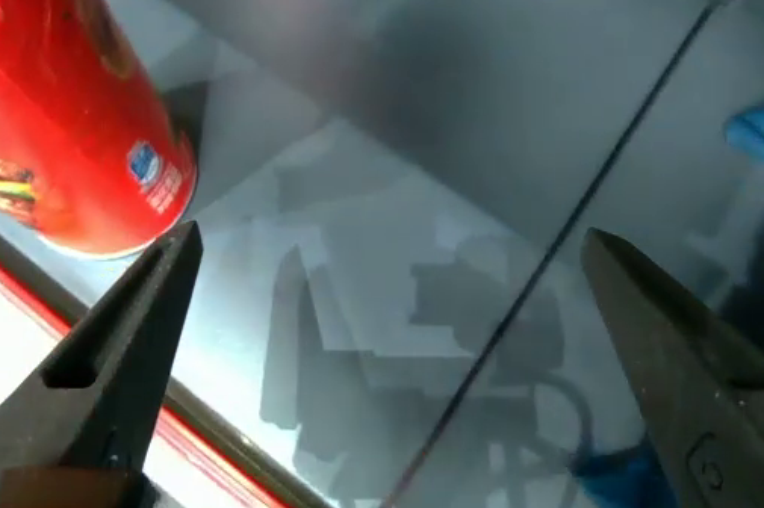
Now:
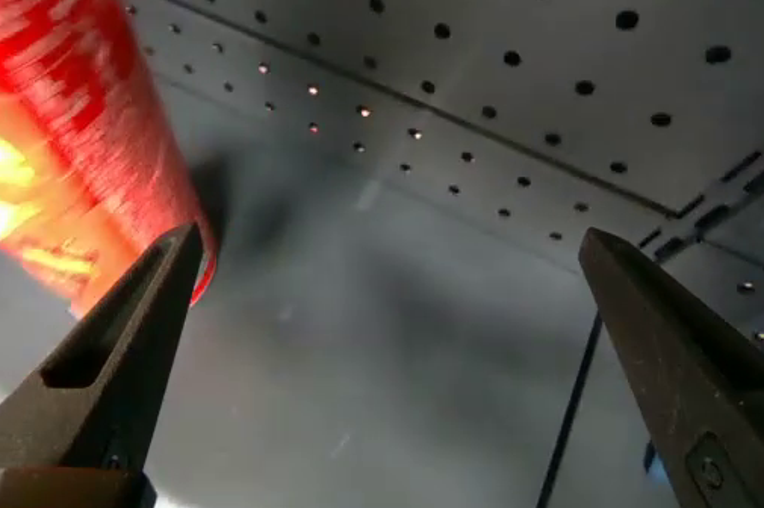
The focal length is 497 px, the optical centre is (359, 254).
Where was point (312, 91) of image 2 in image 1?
out of view
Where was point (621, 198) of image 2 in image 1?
out of view
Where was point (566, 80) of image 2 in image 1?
out of view
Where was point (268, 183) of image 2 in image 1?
out of view
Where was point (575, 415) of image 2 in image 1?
[649, 103]
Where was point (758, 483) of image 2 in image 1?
on the gripper
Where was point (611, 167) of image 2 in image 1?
out of view
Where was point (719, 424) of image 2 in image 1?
on the gripper
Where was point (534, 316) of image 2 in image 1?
[624, 20]
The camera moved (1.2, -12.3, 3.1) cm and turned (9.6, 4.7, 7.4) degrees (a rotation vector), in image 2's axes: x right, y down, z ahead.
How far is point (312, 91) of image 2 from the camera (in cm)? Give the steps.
In image 1: out of view, so can't triangulate
Depth by eye: about 23.9 cm
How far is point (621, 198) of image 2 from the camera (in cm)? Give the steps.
In image 1: out of view, so can't triangulate
Depth by eye: about 19.6 cm
